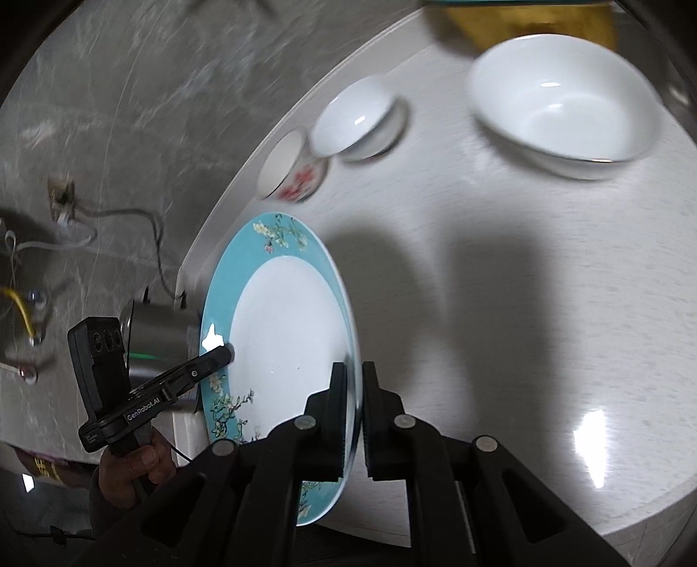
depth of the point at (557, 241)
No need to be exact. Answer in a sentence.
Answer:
Looking through the camera, the point at (557, 241) is about 14 cm away.
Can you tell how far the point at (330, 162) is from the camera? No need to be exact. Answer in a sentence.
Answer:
The distance between the lens and the point at (330, 162) is 34 cm.
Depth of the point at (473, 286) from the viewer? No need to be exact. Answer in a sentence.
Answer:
The z-distance from the camera to the point at (473, 286) is 18 cm.
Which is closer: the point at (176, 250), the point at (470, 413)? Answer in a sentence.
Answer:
Comparing the point at (176, 250) and the point at (470, 413), the smaller distance from the camera belongs to the point at (470, 413).
